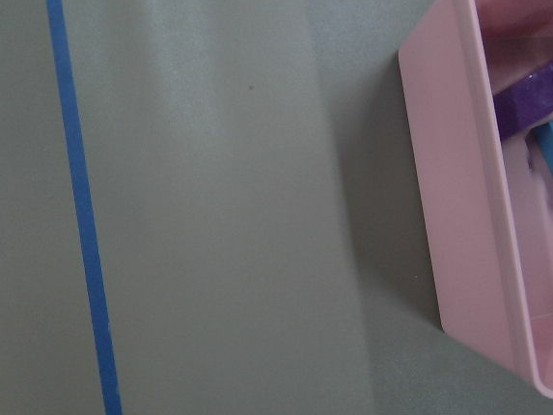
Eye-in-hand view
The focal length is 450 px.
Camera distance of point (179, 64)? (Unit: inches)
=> 12.1 in
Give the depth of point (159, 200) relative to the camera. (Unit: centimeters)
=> 29.9 cm
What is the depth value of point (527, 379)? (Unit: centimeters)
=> 23.0 cm
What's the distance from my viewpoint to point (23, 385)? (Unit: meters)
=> 0.275 m
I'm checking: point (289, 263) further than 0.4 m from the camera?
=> No
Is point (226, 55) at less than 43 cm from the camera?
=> Yes
